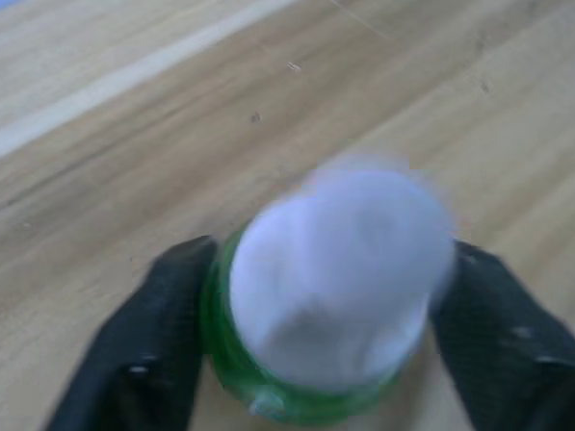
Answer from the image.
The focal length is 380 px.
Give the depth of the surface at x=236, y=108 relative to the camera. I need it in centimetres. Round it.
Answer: Roughly 13 cm from the viewpoint.
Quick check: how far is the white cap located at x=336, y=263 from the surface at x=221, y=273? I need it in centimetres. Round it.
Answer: Close to 2 cm.
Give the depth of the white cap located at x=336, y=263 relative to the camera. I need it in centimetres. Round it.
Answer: About 7 cm from the camera.
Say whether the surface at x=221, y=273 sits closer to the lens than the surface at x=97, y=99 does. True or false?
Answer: true
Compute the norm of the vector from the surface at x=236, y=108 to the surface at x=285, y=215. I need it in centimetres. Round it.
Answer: Straight line: 7 cm.
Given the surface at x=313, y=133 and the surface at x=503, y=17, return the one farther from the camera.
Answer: I'd go with the surface at x=503, y=17.
